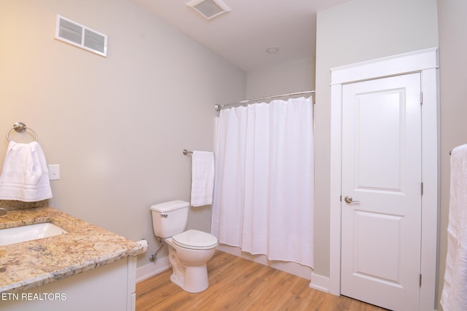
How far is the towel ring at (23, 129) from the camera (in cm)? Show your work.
Endpoints: (6, 134), (37, 134)
Actual size ≈ 20.2 cm
Size in the image = 37 − 6 = 31 px
Focal length ≈ 210 px
Depth = focal length × actual size / size in the image = 210 × 20.2 / 31 = 136.8 cm
